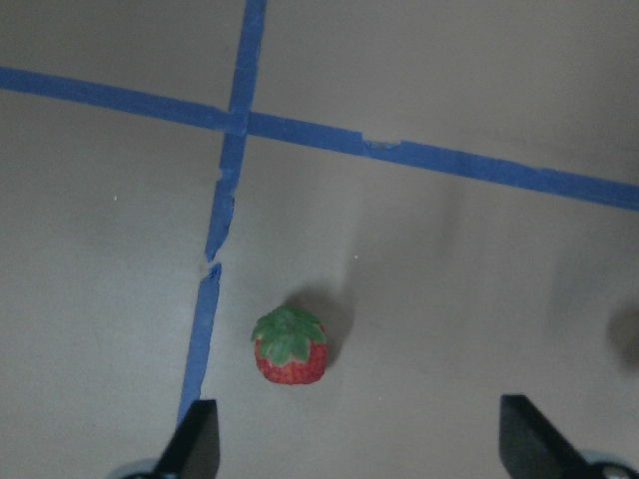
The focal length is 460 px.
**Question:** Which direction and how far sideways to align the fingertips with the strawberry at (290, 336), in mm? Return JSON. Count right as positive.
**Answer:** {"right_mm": -25}

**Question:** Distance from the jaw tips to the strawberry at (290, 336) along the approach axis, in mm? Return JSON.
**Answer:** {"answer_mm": 26}

